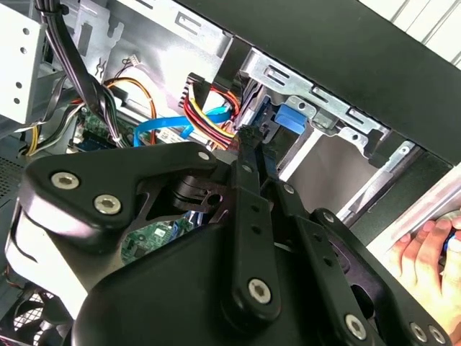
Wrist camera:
Could you estimate how far the blue carrier is from the camera?
A. 0.495 m
B. 0.276 m
C. 0.086 m
D. 0.154 m
Answer: D
How long is the blue carrier, measured along its longest visible side? I need it in metres.
Answer: 0.018 m.
Estimate the blue carrier's real width, not how big it looks in the image. I need it in metres.
Answer: 0.010 m.
